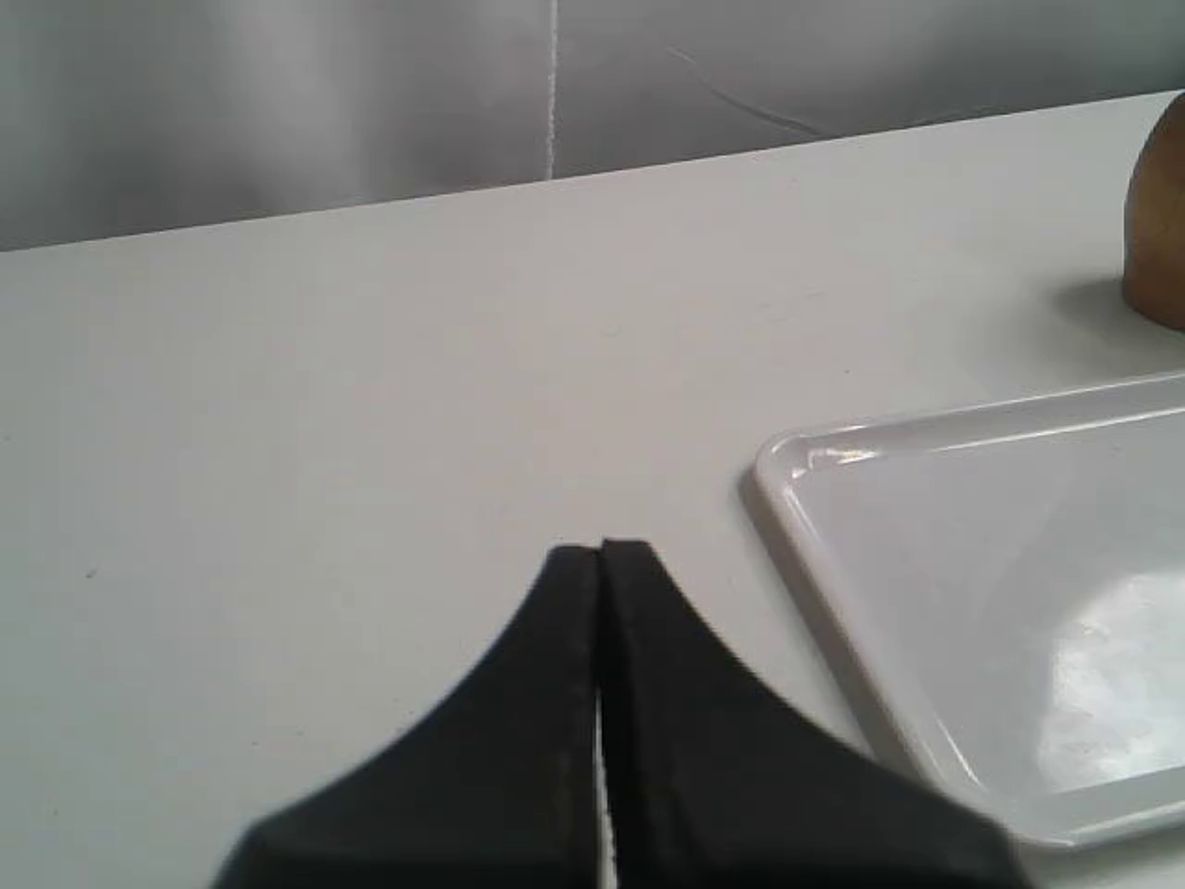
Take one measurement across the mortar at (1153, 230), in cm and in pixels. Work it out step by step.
Real span ≈ 9.0 cm
Edge pixels: (1153, 130), (1153, 321)
Apparent span = 321 - 130 = 191 px
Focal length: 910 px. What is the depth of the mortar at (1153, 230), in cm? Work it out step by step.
Depth = focal length * real span / apparent span = 910 * 9.0 / 191 = 42.9 cm
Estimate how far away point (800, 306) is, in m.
0.469
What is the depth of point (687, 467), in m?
0.389
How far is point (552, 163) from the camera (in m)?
0.669
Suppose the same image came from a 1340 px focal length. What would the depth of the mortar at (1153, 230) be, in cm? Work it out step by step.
Depth = focal length * real span / apparent span = 1340 * 9.0 / 191 = 63.1 cm
